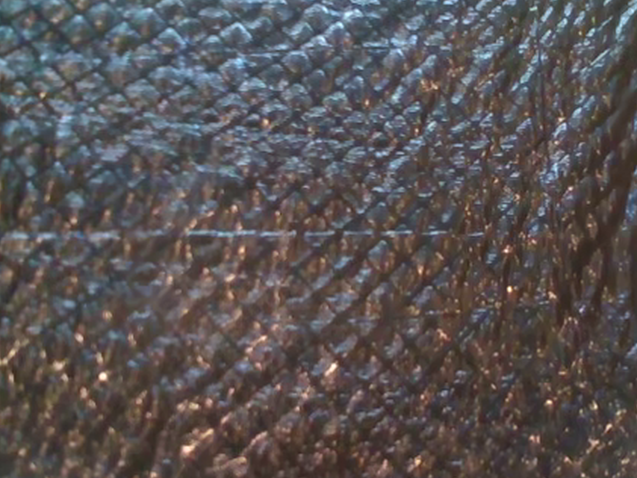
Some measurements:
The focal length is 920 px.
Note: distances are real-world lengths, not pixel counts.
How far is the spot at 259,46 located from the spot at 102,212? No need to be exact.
3 inches.
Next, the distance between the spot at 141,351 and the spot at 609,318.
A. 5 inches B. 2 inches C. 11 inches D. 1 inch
A. 5 inches
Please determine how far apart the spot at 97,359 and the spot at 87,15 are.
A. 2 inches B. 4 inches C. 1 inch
B. 4 inches
